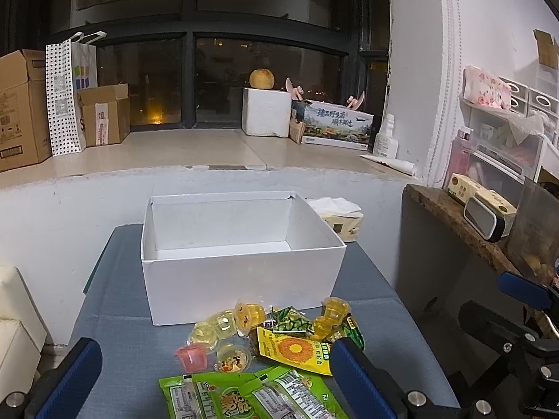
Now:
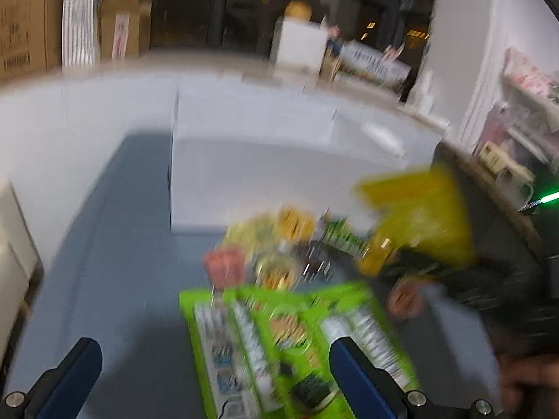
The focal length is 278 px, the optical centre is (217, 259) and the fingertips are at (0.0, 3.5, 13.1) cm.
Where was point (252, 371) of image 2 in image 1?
out of view
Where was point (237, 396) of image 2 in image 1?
out of view
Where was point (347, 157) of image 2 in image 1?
[294, 250]
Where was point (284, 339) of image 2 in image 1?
[232, 410]
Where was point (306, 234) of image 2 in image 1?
[256, 323]
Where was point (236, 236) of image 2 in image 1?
[201, 331]
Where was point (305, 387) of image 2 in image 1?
out of view
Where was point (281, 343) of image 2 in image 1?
[230, 413]
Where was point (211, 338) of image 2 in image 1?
[182, 410]
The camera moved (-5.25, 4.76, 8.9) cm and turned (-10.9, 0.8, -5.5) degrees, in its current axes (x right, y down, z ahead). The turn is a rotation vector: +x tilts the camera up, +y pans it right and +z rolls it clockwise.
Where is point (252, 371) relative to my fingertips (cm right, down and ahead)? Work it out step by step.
In image 1: out of view, so can't triangulate
Depth by eye ≈ 19.1 cm
Right of the camera ≈ 2.6 cm
Down from the camera ≈ 8.3 cm
Offset = (right, down, depth) − fingertips = (2.6, 8.3, 19.1) − (0.0, 3.5, 13.1) = (2.6, 4.8, 6.0) cm
Between the fingers? no
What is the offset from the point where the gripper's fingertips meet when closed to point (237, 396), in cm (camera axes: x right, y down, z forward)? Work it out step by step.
In image 1: out of view, so can't triangulate
Depth by eye ≈ 18.0 cm
Right of the camera ≈ 1.4 cm
Down from the camera ≈ 9.8 cm
Offset = (right, down, depth) − fingertips = (1.4, 9.8, 18.0) − (0.0, 3.5, 13.1) = (1.4, 6.3, 4.9) cm
Between the fingers? no
